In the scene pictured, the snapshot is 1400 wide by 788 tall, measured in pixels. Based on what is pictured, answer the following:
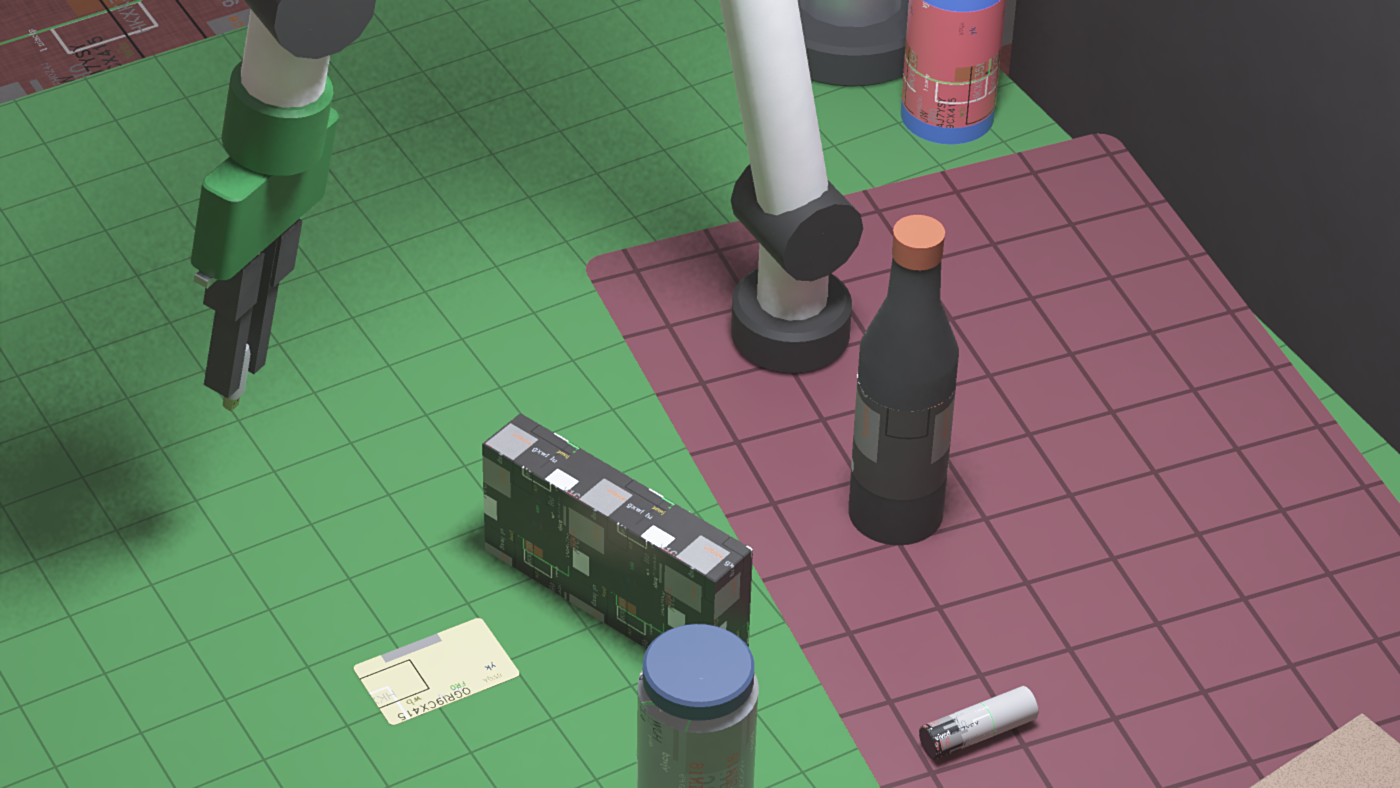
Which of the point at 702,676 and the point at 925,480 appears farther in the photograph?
the point at 925,480

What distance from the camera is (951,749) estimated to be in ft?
6.668

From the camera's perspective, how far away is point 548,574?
2.125m

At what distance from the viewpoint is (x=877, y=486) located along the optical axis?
2.139m

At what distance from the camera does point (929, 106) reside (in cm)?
244.4

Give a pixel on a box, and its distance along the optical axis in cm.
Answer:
(608, 539), 206.2 cm

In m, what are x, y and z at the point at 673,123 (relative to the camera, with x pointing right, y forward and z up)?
(-0.019, 2.472, 0.192)

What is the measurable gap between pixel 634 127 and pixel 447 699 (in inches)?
21.92

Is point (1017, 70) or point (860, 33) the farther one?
point (1017, 70)

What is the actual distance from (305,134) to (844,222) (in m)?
0.435

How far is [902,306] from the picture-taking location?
2054mm

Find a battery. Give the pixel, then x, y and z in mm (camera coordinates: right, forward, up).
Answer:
[978, 722], at (163, 2036, -192)

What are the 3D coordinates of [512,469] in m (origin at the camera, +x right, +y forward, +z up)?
(-0.113, 2.088, -0.045)

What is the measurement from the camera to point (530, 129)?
2.464m

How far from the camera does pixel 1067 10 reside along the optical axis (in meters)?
2.917

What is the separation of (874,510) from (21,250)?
626 millimetres

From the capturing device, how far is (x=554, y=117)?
2.475 meters

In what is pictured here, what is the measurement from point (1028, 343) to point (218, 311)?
587 mm

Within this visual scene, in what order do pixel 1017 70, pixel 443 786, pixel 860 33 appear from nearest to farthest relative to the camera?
pixel 443 786 → pixel 860 33 → pixel 1017 70
